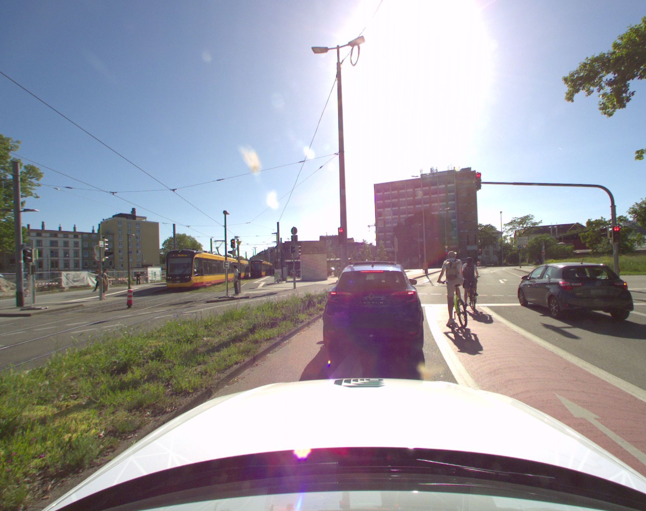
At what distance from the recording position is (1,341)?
8249mm

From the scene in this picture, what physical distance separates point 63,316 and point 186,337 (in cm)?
1056

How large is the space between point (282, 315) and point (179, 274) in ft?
66.1

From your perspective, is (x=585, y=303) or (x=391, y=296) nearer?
(x=391, y=296)

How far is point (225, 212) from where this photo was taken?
1707cm

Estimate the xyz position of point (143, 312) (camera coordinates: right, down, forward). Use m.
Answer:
(-7.06, 2.25, 12.85)

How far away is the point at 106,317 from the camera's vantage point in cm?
1190

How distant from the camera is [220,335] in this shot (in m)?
6.43

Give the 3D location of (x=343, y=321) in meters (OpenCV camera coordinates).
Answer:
(0.36, 1.09, 5.04)

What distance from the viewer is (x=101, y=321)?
11.2 m

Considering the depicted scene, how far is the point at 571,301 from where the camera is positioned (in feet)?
23.1

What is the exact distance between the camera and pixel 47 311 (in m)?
14.4

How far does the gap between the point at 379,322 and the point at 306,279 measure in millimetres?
27932

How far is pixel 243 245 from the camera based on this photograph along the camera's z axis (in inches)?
801

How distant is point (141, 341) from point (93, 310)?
435 inches

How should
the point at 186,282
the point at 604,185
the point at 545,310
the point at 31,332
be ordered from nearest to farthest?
the point at 545,310, the point at 31,332, the point at 604,185, the point at 186,282

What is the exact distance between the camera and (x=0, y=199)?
1520 inches

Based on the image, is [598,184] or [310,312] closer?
[310,312]

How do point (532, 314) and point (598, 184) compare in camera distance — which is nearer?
point (532, 314)

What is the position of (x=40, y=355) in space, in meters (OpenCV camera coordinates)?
(-5.55, 1.96, 6.59)

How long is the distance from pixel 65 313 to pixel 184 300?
483 centimetres

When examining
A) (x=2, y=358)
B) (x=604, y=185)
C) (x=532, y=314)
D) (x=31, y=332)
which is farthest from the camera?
(x=604, y=185)

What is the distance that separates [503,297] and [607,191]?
8.38m
